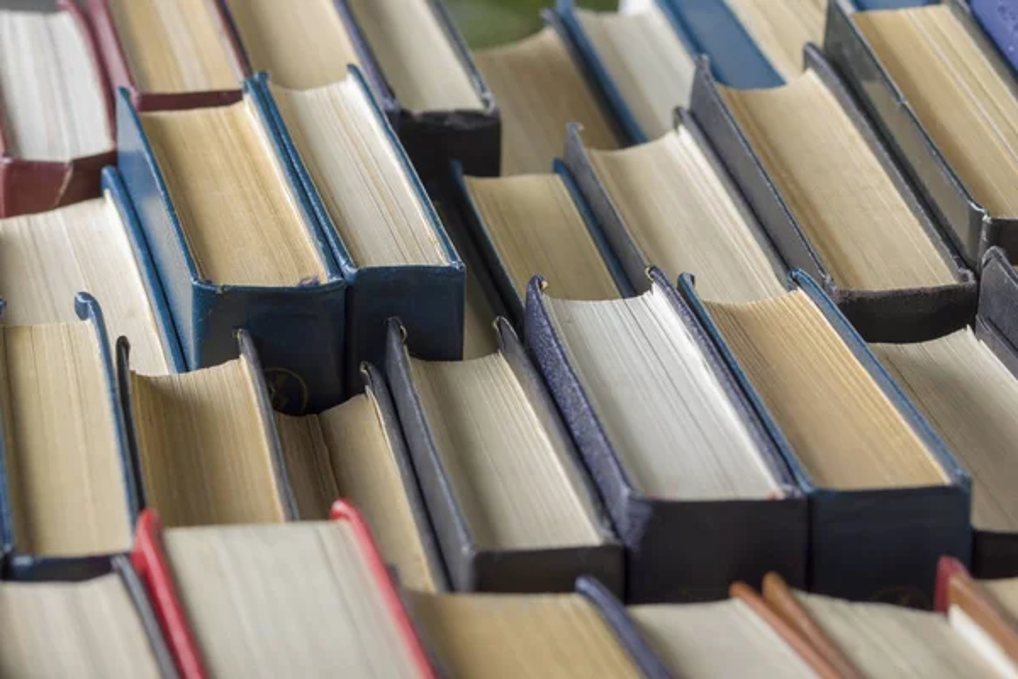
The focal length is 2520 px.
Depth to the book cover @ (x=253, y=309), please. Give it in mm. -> 724 millimeters.
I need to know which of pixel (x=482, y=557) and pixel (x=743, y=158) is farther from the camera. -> Pixel (x=743, y=158).
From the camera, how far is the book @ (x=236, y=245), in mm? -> 746 millimeters.
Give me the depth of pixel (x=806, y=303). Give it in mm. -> 737 millimeters.
